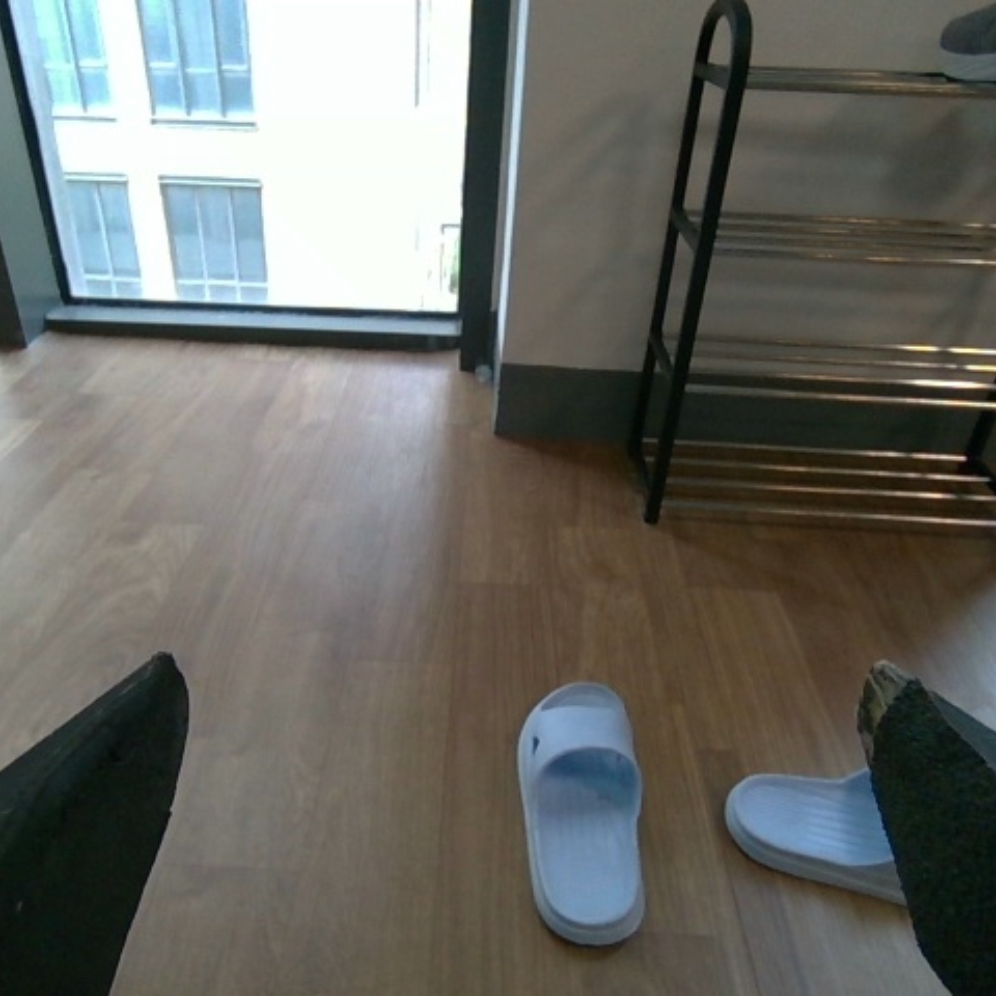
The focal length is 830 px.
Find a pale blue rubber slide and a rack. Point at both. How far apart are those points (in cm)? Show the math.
Pale blue rubber slide: pixel (577, 766), depth ≈ 69.9 cm
Rack: pixel (970, 382), depth ≈ 114.5 cm
Gap across the image ≈ 73.6 cm
Depth gap = 114.5 - 69.9 = 44.6 cm
Distance = √(gap across the image² + depth gap²) = √(73.6² + 44.6²) = 86.1 cm
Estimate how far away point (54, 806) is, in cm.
7.3
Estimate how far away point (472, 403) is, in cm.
136.8
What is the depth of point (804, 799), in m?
0.685
